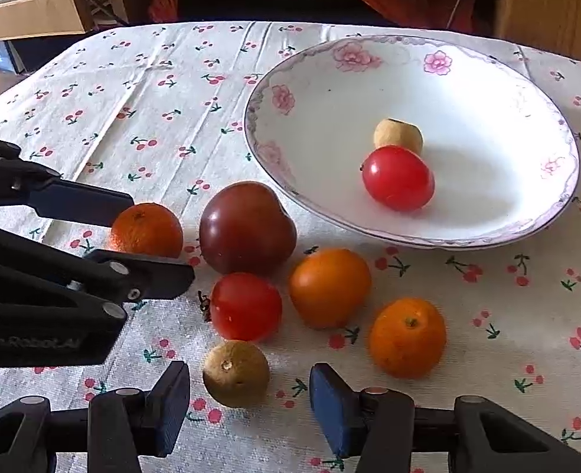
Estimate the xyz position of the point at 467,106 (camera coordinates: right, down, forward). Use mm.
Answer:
(112, -82, 251)

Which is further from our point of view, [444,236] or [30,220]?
[30,220]

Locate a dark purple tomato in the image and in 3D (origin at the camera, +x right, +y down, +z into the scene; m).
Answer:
(247, 227), at (-0.017, -0.003, 0.173)

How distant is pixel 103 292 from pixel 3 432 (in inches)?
2.79

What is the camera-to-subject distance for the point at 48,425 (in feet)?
0.24

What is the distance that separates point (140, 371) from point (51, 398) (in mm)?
43

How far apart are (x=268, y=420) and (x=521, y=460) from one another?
0.359 feet

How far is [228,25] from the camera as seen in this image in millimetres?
343

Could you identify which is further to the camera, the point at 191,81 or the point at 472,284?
the point at 191,81

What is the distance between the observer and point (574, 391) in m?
0.15

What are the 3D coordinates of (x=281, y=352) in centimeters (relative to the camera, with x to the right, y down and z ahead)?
(-0.3, 4.6, 17.2)

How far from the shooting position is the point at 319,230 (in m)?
0.21

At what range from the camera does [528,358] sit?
160mm

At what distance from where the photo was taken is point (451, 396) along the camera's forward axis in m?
0.15

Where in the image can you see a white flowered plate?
[513,216]

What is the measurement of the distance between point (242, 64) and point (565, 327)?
0.27 meters

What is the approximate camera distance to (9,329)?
0.297 ft

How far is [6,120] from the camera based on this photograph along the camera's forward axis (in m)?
0.30

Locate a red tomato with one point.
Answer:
(398, 178)

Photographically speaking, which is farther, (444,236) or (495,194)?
(495,194)

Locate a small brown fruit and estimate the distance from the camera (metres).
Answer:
(397, 135), 0.211 metres
